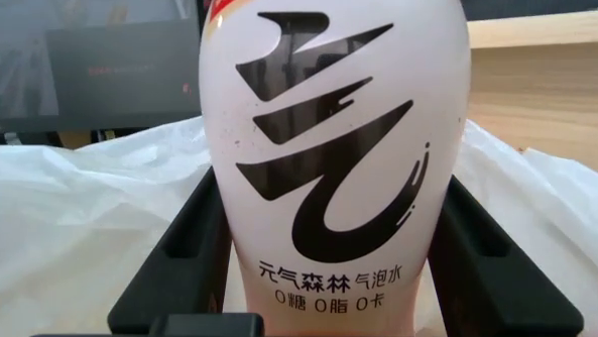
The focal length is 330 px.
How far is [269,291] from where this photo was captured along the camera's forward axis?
0.089m

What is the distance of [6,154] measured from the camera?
10.5 centimetres

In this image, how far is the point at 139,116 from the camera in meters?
0.344

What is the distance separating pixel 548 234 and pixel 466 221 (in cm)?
7.8

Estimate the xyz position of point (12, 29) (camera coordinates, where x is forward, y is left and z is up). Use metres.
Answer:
(0.338, 0.289, 0.140)

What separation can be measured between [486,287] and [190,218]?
0.073 m

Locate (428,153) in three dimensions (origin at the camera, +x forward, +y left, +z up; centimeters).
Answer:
(7.3, -2.8, 0.3)

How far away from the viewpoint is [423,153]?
7.2 cm

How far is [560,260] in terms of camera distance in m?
0.137

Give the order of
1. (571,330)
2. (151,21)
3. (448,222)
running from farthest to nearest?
(151,21) > (448,222) > (571,330)

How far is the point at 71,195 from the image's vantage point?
0.113 meters

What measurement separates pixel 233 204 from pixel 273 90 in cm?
3.2

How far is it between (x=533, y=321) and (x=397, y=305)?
0.035 meters

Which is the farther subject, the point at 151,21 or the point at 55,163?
the point at 151,21

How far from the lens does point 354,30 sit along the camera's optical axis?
0.061 meters

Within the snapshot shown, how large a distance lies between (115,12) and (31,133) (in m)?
0.163

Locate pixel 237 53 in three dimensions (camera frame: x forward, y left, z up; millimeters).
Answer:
(66, 12, 23)

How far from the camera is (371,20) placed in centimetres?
6.2

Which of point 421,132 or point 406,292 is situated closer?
point 421,132

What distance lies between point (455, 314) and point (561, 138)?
1.109ft

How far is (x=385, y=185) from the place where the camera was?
72mm

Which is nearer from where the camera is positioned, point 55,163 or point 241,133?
point 241,133

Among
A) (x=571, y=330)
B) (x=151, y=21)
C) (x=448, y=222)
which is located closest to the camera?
(x=571, y=330)
